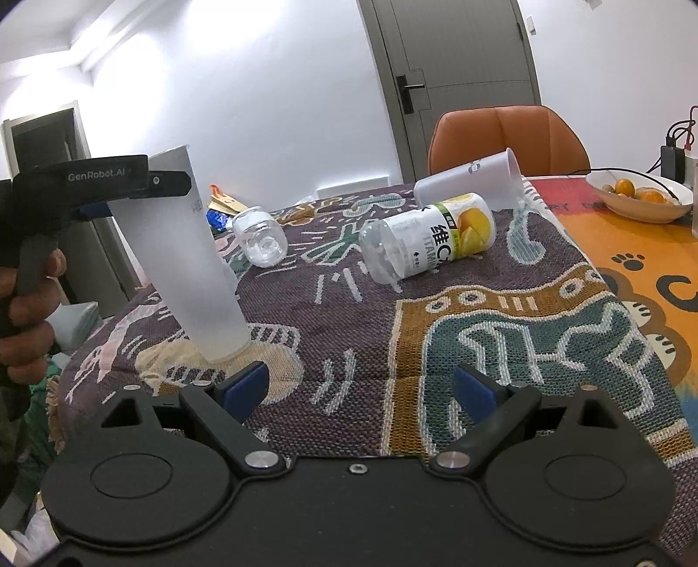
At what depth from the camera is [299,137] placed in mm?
1787

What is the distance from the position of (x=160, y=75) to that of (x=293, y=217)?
7.144 ft

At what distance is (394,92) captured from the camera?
1549mm

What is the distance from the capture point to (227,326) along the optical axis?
0.871 feet

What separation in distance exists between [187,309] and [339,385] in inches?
5.48

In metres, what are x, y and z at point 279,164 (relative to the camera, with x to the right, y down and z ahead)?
(-0.494, -0.779, 1.897)

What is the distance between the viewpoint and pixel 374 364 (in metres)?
0.221

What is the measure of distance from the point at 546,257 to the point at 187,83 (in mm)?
2383

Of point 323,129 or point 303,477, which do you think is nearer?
point 303,477

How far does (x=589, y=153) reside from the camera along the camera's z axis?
103.0 cm

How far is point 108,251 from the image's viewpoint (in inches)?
89.04

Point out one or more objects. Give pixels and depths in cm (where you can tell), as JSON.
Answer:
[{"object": "orange chair", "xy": [506, 135], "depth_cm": 78.5}, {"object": "yellow-labelled bottle", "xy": [432, 236], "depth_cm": 28.8}, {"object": "small clear jar", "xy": [262, 238]}, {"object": "patterned tablecloth", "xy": [480, 332], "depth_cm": 21.6}]

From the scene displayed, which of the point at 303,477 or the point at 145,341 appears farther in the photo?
the point at 145,341

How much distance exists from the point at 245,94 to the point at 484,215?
1982mm

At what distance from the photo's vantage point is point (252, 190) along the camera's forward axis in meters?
2.022

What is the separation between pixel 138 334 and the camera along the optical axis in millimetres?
351

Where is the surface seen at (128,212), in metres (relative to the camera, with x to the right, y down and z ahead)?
(-0.163, -0.054, 0.184)

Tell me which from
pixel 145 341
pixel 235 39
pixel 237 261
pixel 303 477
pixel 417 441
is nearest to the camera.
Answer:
pixel 303 477
